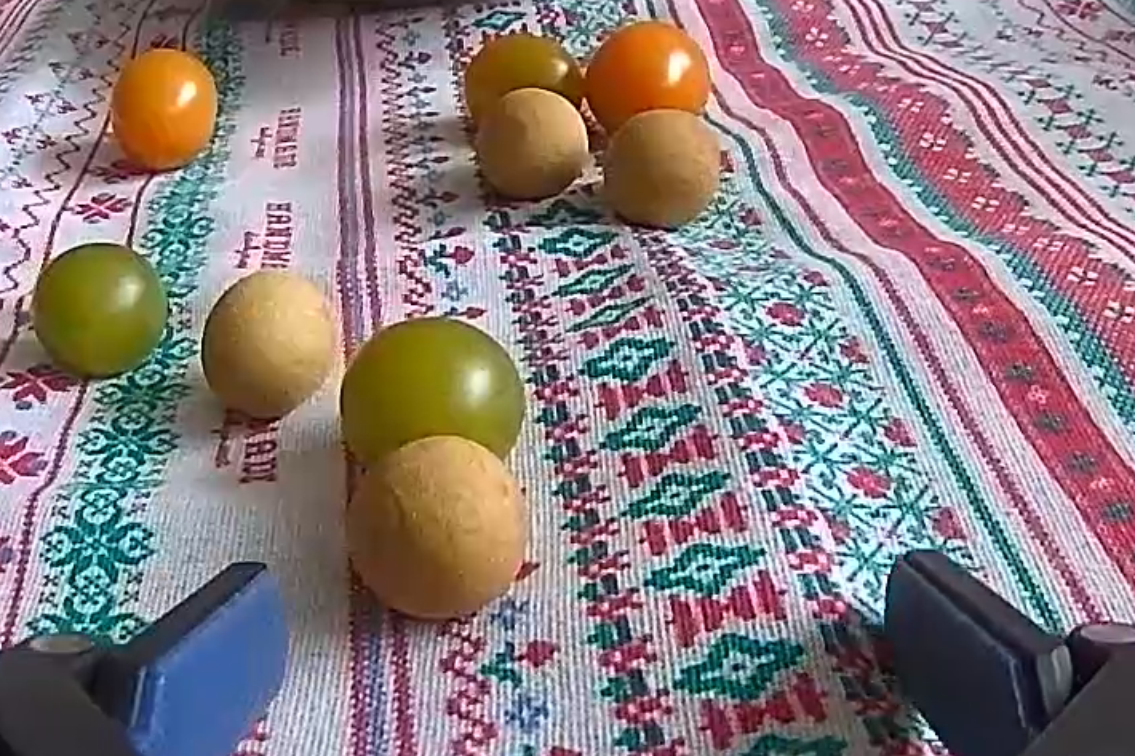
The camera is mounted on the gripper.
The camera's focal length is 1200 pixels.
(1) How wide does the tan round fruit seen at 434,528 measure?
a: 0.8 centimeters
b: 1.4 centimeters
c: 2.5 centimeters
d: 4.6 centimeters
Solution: c
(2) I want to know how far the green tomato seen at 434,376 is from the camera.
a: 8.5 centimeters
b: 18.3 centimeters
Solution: b
